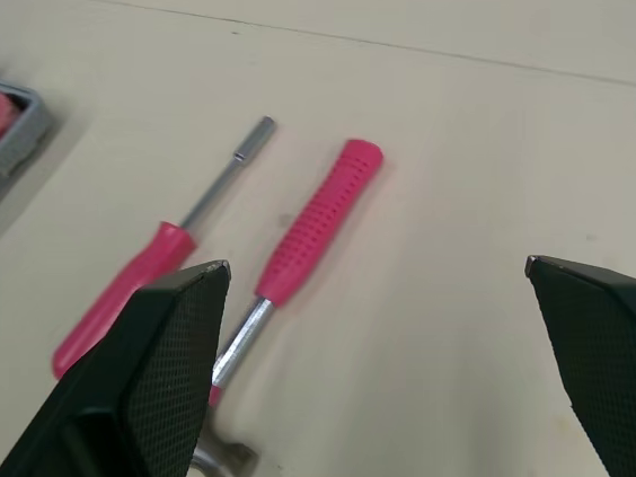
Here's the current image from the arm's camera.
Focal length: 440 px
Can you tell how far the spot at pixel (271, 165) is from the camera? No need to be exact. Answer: Roughly 25 cm
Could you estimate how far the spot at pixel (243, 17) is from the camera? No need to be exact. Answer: Roughly 33 cm
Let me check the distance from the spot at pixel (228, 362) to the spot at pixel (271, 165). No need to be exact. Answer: Roughly 11 cm
